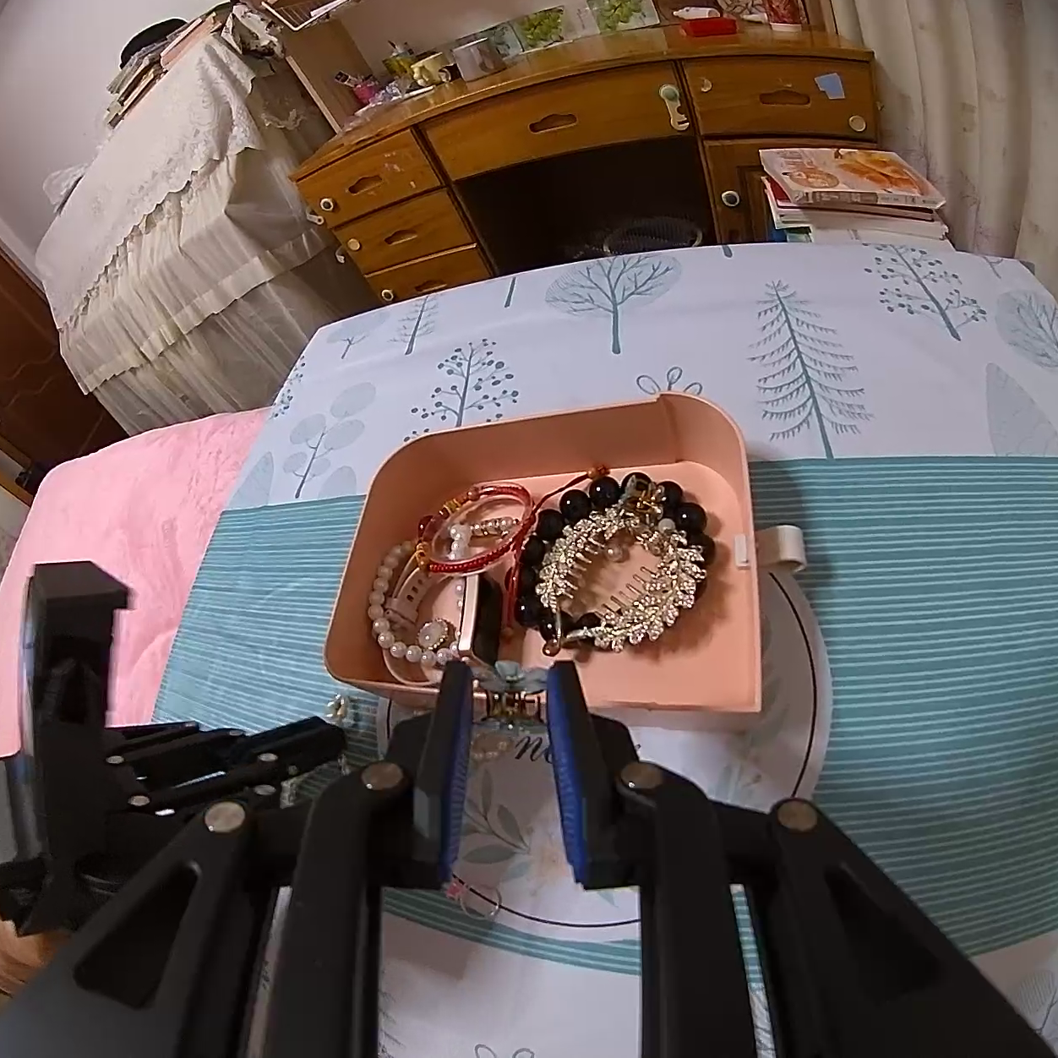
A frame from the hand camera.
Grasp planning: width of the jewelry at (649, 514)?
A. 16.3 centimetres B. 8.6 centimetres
B
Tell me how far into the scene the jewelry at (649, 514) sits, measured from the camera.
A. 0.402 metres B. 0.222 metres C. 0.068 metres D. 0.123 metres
B
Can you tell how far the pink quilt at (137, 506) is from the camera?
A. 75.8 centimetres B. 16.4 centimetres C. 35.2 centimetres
A
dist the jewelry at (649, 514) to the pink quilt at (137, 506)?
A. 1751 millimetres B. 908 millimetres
B
